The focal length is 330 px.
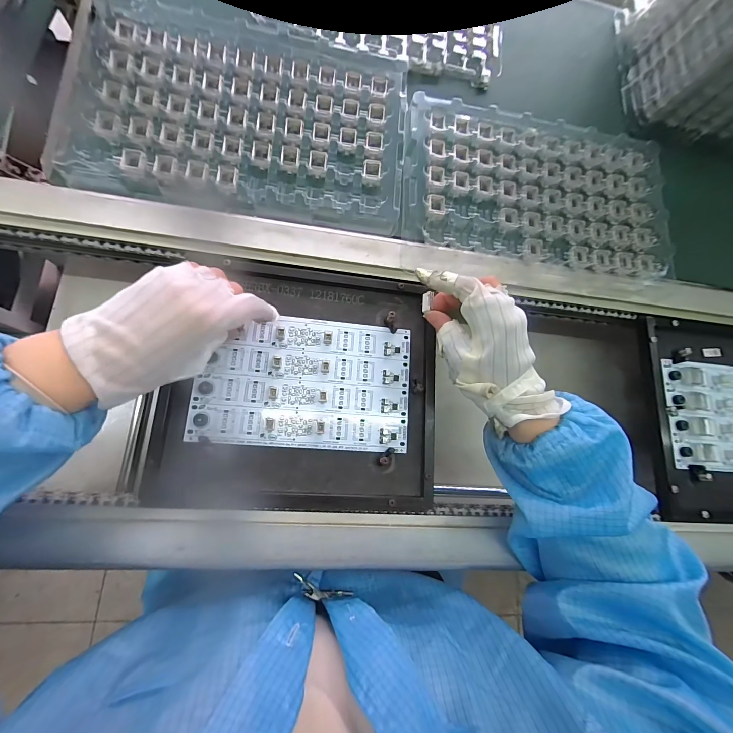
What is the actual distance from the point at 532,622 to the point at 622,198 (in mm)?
484

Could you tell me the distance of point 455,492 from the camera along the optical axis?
1.316ft

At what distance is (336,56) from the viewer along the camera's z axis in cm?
37.5

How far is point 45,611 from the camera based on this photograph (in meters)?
0.834

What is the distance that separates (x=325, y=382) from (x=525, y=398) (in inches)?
7.19

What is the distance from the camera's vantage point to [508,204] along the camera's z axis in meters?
0.381

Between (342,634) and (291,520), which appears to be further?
(291,520)

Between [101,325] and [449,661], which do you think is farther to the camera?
[449,661]

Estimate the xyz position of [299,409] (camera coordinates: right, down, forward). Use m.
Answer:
(-0.066, 0.042, 0.318)

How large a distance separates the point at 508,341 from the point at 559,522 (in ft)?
0.470

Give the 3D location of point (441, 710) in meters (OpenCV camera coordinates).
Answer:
(0.047, 0.218, 0.207)

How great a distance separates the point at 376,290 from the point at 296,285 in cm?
8.6

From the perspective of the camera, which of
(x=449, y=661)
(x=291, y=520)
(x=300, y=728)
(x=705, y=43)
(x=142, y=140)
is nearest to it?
(x=300, y=728)

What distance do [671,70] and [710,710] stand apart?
0.635 metres

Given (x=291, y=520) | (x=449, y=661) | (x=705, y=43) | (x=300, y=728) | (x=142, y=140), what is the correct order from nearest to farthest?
(x=300, y=728) → (x=449, y=661) → (x=291, y=520) → (x=142, y=140) → (x=705, y=43)

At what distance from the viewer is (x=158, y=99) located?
13.42 inches

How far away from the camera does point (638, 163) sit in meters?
0.415

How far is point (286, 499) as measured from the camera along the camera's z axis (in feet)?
0.979

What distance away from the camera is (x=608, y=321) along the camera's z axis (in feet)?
1.421

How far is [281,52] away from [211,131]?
0.411 ft

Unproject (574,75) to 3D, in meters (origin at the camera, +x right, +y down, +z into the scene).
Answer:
(0.292, -0.408, 0.456)

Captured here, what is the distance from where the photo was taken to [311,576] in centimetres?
33.7

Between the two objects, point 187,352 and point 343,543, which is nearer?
point 187,352
